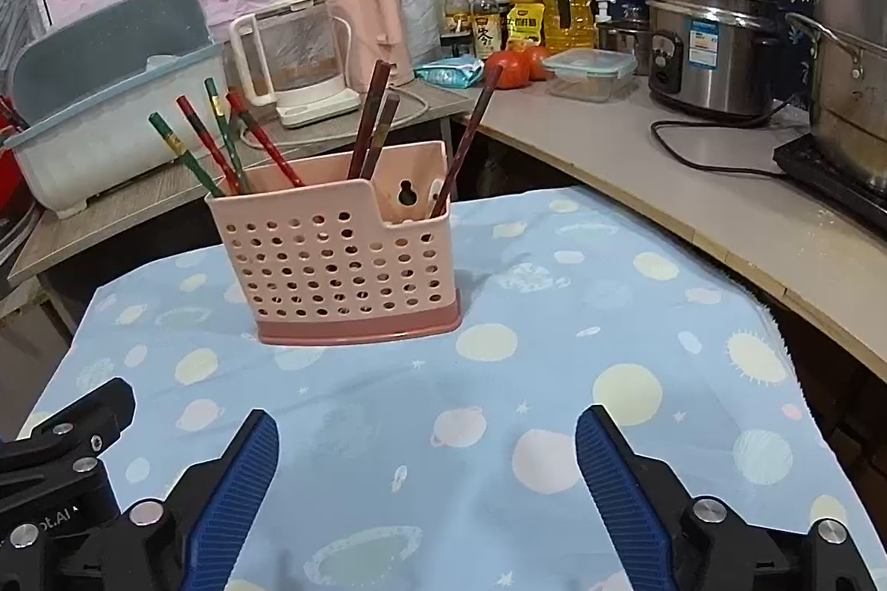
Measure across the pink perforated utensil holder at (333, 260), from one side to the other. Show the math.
Actual size ≈ 16.1 cm
Edges: (323, 155), (344, 343)
Size in pixels = √((344 − 323)² + (343 − 155)²) = 189 px
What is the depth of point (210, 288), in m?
0.50
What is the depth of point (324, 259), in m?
0.36
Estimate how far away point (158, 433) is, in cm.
33.7
